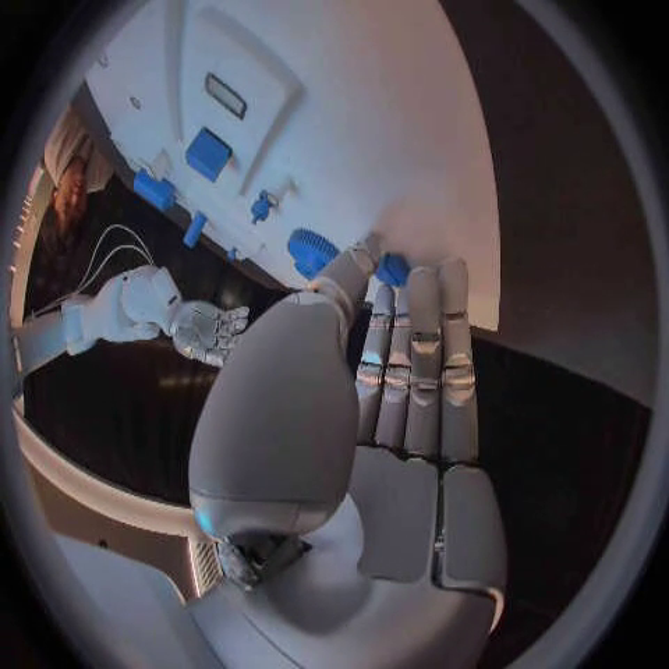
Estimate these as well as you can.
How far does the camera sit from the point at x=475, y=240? 74 mm
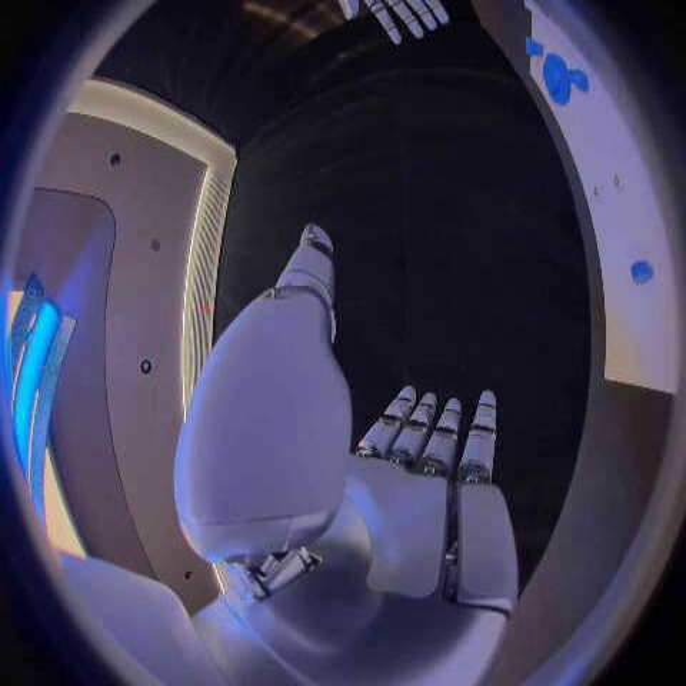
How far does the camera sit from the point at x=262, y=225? 976 mm
